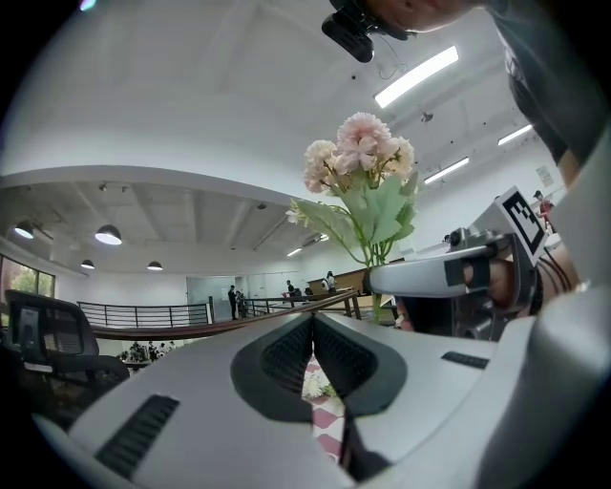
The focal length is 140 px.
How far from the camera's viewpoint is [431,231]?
13.381 ft

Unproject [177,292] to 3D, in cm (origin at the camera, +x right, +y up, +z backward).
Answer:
(-505.0, -189.6, -424.1)

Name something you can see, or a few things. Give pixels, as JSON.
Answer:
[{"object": "small white bloom", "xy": [315, 385]}]

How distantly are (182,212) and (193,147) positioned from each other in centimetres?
305.0

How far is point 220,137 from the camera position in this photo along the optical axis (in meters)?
1.29

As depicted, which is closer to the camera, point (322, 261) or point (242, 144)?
point (242, 144)

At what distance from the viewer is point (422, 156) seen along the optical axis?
9.451 ft

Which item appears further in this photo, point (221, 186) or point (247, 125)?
point (247, 125)

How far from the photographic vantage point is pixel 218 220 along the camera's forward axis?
3.92 metres

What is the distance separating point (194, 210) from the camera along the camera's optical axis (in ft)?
10.49

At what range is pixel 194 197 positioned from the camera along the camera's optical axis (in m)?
2.78

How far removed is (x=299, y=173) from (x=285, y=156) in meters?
0.33

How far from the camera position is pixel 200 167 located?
104.0 cm

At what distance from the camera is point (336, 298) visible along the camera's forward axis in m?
1.73

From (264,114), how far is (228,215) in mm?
2889

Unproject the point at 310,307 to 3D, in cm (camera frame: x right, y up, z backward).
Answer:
(2.0, -63.6, -136.6)

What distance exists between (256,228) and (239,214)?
1.10m

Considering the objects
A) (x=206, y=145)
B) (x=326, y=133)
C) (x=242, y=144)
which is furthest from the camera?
(x=326, y=133)
